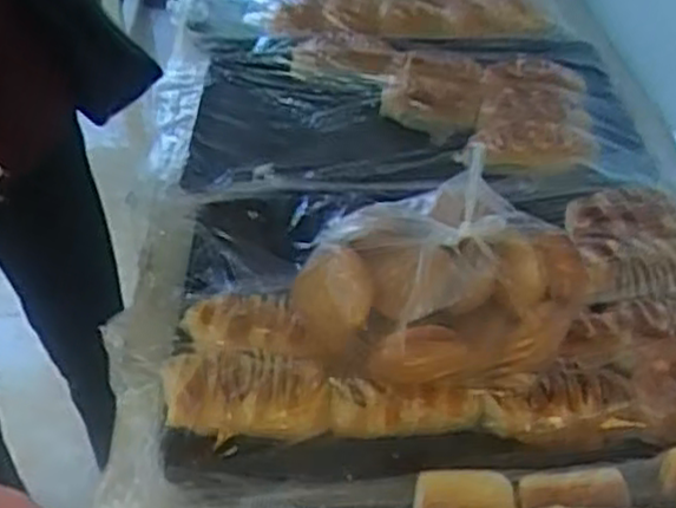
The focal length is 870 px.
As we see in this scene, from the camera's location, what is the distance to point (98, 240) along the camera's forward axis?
113.7cm

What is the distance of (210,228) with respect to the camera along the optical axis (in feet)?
3.333

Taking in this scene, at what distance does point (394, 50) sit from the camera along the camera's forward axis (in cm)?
128.2

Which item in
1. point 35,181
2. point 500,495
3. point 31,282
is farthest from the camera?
point 31,282

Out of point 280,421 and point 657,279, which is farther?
point 657,279

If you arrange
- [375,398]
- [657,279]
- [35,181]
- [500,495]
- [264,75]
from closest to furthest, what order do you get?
1. [500,495]
2. [375,398]
3. [657,279]
4. [35,181]
5. [264,75]

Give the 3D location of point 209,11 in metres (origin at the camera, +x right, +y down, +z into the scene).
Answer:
(-0.221, -0.417, 1.506)

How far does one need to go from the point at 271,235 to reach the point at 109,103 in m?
0.288

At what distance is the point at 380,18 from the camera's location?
55.26 inches

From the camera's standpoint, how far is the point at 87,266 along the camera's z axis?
3.802ft

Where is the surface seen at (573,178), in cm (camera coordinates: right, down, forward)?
(27.9, -8.9, 101.6)

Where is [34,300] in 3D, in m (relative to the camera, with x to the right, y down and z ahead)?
(-0.412, 0.063, 1.201)

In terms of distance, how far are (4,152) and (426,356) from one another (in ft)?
1.753

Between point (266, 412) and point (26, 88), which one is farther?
point (26, 88)

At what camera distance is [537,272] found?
783 mm

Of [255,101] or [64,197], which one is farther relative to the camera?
[255,101]

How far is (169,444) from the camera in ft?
2.501

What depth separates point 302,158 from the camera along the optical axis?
3.738 ft

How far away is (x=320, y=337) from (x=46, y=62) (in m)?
0.478

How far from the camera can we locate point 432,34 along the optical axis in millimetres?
1350

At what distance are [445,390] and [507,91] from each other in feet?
1.749

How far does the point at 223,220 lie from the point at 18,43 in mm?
289

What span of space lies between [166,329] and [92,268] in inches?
13.10
